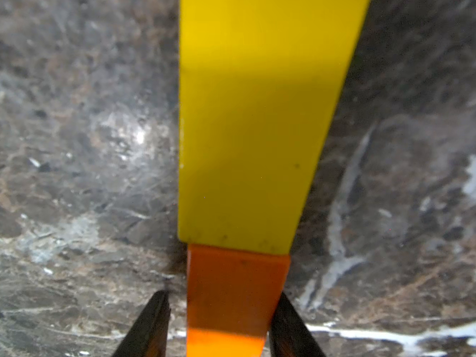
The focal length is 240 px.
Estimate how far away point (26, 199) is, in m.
0.08
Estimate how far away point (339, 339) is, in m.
0.10
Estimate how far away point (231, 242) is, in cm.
6.3
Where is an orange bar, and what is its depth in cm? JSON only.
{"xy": [235, 281], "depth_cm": 7.0}
